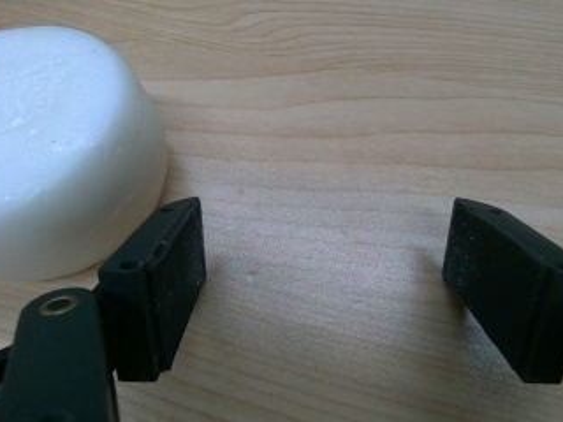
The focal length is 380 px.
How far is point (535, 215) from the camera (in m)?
0.115
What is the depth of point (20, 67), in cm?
9.3
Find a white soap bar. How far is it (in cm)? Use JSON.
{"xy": [43, 146], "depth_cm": 8.2}
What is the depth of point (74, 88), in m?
0.089
